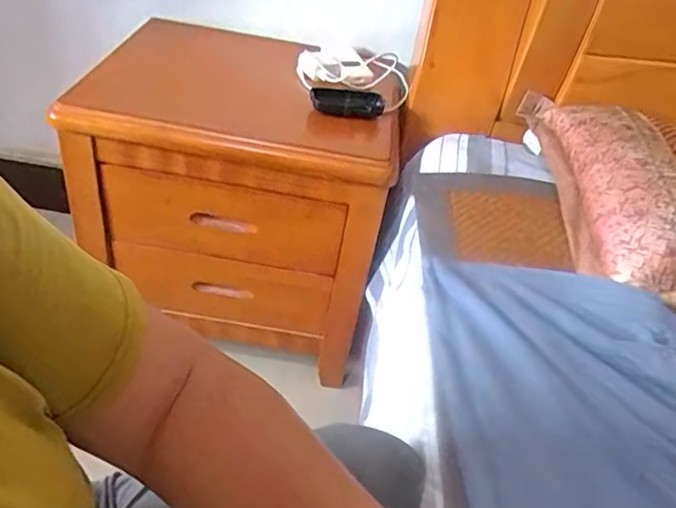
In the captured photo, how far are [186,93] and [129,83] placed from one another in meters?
0.117

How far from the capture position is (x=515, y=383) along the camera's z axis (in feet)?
1.674

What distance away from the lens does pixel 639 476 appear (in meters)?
0.448

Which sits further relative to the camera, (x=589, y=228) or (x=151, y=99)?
(x=151, y=99)

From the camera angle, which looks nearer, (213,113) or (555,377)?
(555,377)

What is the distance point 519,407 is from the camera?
0.493m

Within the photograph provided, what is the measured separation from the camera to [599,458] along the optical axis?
0.460 meters

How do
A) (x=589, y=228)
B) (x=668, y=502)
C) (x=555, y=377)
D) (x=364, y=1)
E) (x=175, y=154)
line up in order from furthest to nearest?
(x=364, y=1), (x=175, y=154), (x=589, y=228), (x=555, y=377), (x=668, y=502)

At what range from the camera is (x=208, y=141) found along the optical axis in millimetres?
790

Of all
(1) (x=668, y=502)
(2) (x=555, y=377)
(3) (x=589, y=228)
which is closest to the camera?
(1) (x=668, y=502)

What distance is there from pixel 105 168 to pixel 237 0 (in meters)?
0.454

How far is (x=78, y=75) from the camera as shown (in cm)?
116.1

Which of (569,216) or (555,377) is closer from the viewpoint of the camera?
(555,377)

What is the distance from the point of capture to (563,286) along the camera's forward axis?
604mm

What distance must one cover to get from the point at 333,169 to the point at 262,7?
465 mm

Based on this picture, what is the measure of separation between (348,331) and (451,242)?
0.385m

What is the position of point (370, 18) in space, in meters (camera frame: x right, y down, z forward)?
(0.062, -0.448, 1.083)

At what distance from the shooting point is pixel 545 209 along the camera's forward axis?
726 mm

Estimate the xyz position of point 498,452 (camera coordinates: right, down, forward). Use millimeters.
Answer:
(130, 162, 463)

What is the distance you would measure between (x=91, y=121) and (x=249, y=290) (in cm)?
35.4

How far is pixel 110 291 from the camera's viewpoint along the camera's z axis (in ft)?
0.984

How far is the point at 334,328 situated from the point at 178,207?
0.345 meters

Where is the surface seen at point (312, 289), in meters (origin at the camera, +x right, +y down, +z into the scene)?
(-0.043, 0.060, 0.967)
